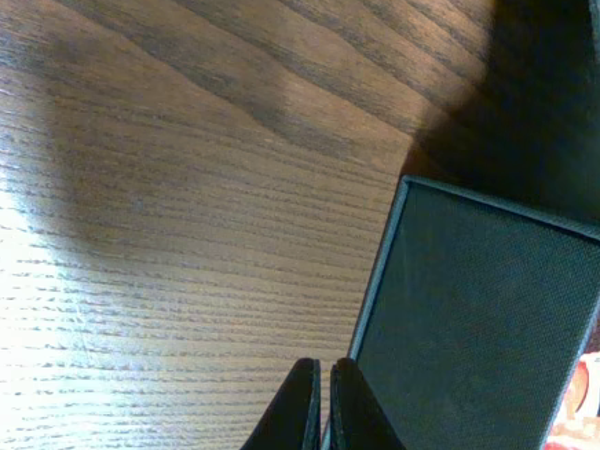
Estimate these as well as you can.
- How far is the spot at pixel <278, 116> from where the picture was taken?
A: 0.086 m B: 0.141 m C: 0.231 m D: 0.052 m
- B
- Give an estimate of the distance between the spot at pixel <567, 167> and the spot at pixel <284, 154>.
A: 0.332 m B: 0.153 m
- B
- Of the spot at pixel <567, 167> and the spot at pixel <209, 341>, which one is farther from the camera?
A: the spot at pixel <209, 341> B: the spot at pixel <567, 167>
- B
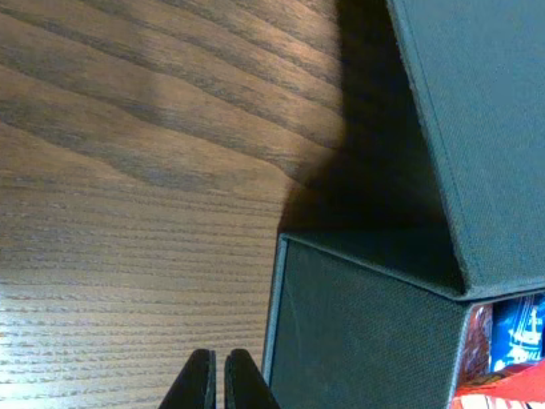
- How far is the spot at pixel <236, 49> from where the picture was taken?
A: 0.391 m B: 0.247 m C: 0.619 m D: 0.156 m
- D
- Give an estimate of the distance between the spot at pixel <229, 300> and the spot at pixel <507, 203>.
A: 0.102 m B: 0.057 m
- A
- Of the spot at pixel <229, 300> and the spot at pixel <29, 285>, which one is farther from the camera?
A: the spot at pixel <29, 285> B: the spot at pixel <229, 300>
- B
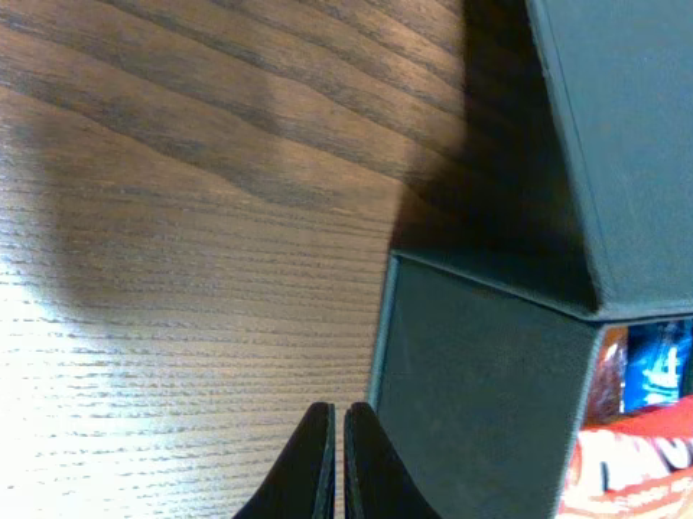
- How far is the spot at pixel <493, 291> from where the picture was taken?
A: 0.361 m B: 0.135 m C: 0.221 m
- B
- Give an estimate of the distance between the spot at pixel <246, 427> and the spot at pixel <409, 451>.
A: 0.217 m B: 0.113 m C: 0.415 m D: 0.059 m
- D
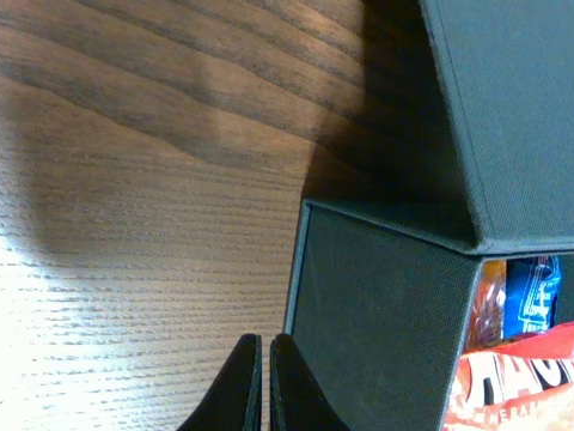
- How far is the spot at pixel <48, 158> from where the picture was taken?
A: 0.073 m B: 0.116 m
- B
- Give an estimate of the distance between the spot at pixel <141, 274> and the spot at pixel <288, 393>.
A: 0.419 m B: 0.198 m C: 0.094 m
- C
